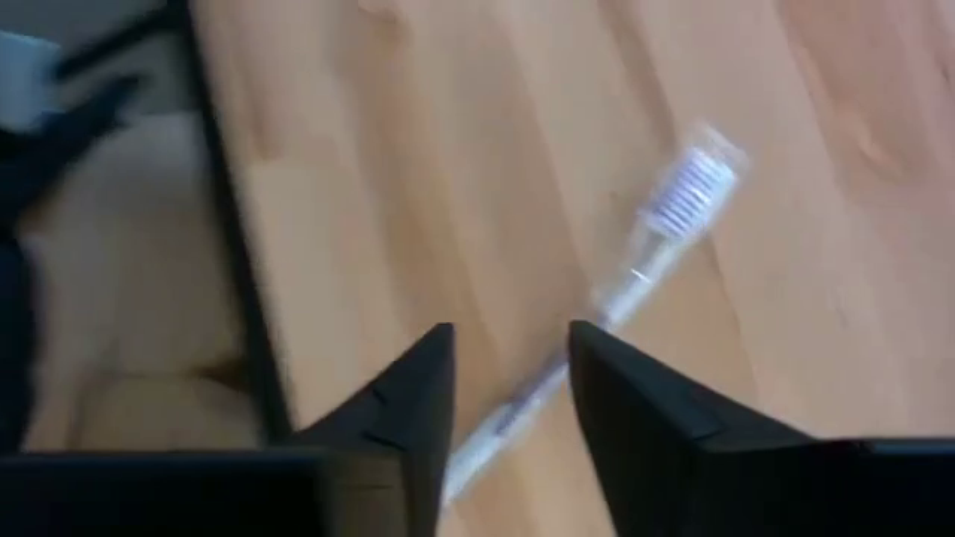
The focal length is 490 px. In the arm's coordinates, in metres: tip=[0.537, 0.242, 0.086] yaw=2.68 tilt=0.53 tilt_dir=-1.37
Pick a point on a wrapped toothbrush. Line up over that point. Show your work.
Wrapped toothbrush: pixel (634, 284)
Going straight down, the gripper lands at: (575, 323)
Error right in the picture ≈ 0.021 m
Error up in the picture ≈ 0.015 m
Picture right, in the arm's axes = (cos(yaw), sin(yaw)) = (cos(2.68), sin(2.68)) = (-0.895, 0.445)
Picture up, in the arm's axes = (-sin(yaw), cos(yaw)) = (-0.445, -0.895)
Move = error right × picture right + error up × picture up = 0.021 × (-0.895, 0.445) + 0.015 × (-0.445, -0.895) = (-0.025, -0.004) m
Goal = tip + move = (0.537, 0.242) + (-0.025, -0.004) = (0.512, 0.238) m
Distance to move = √((-0.025)² + (-0.004)²) = 0.025 m
Already lined up (within 0.02 m)? 0.025 ≥ 0.02, so no
